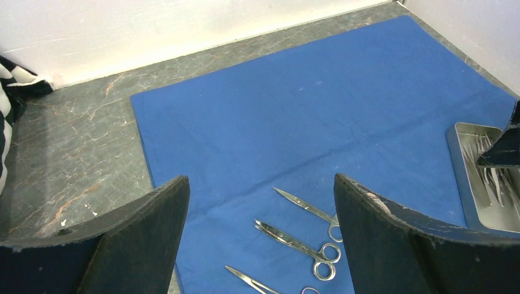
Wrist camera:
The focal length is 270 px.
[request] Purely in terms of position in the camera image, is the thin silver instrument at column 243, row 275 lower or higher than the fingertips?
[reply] Lower.
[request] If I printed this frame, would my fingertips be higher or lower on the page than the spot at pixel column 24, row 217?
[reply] Higher.
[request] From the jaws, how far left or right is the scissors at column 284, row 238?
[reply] Right 1.3 inches.
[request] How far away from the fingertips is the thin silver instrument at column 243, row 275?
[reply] 10.9 inches.
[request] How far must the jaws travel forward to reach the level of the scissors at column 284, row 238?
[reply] 2.6 inches.
